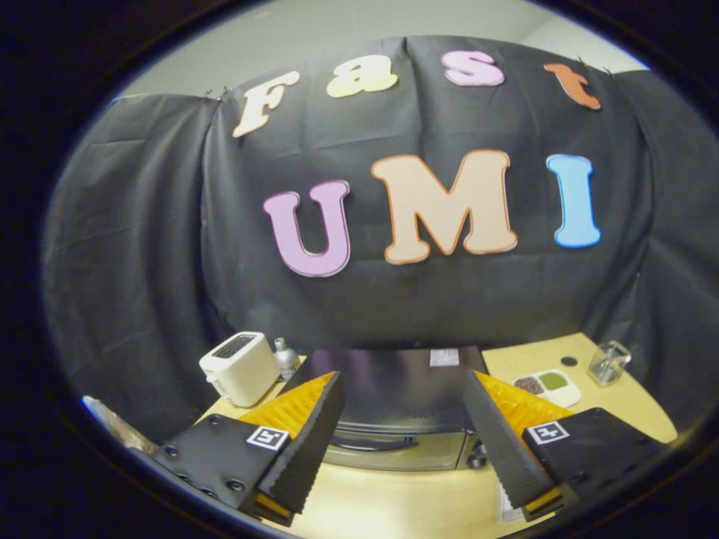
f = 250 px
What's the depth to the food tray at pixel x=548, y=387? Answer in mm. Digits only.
378
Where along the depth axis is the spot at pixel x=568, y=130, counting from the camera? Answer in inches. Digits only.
16.1
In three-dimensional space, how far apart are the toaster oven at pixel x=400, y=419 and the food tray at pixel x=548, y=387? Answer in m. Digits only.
0.418
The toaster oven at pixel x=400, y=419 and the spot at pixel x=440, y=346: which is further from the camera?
spot at pixel x=440, y=346
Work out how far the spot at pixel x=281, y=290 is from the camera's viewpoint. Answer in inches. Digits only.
31.0
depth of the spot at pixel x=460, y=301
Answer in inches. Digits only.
24.7
